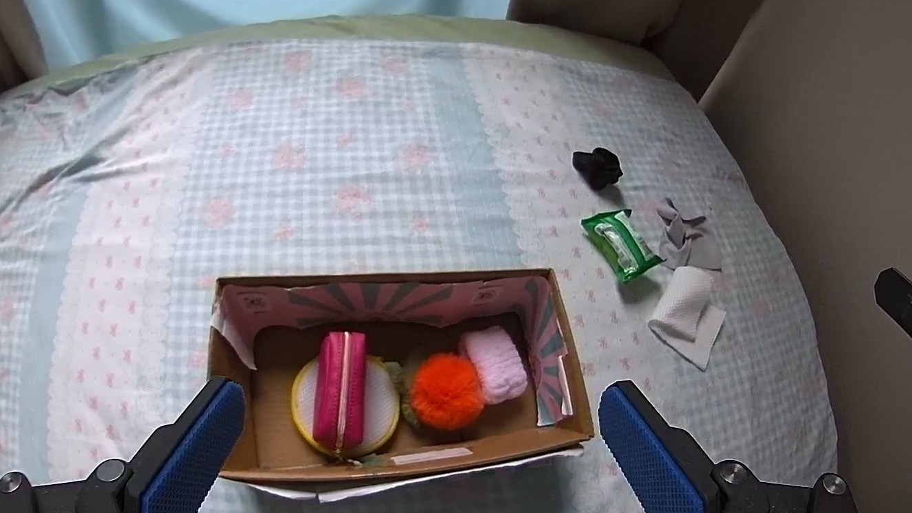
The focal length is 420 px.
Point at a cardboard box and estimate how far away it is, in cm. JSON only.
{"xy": [269, 329], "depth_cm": 41.5}
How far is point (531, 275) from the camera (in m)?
0.393
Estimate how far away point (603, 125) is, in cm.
63.9
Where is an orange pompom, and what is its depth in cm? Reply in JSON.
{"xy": [444, 394], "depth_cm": 36.5}
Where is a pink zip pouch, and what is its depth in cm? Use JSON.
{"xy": [341, 363], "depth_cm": 33.5}
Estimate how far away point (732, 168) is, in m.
0.646
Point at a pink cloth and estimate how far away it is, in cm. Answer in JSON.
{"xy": [494, 354], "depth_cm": 40.3}
